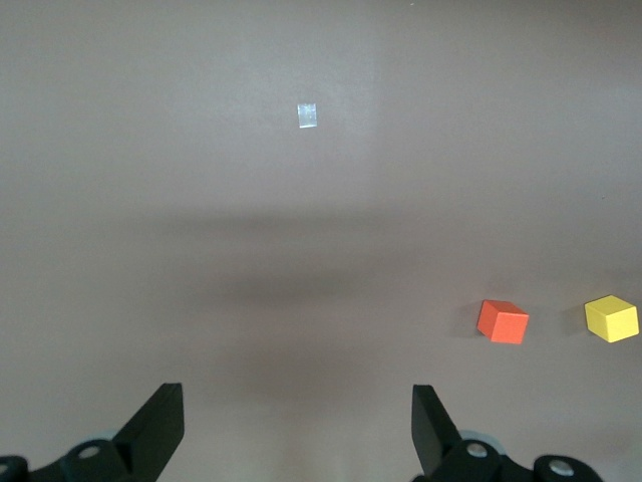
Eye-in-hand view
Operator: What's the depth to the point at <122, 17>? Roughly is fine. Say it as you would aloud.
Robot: Four hundred seventy-eight millimetres
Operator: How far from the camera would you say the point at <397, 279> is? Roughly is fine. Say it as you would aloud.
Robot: Five hundred ninety-six millimetres
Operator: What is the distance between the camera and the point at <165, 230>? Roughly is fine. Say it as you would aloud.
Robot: Five hundred forty-seven millimetres
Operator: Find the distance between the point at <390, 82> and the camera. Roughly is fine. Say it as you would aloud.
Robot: Five hundred twenty-five millimetres
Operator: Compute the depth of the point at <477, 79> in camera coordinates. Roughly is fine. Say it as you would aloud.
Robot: Five hundred thirty-four millimetres
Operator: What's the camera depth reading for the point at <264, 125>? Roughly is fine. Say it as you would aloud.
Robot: Five hundred twenty-four millimetres
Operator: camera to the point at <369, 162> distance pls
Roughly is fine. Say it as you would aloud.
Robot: Five hundred forty-nine millimetres
